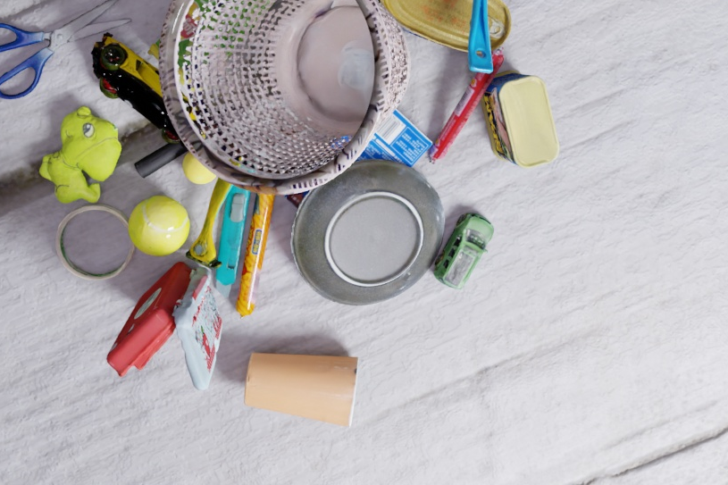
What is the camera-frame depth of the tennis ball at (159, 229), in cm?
89.1
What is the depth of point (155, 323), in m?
0.792
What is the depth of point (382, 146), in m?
0.906
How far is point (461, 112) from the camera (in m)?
0.893
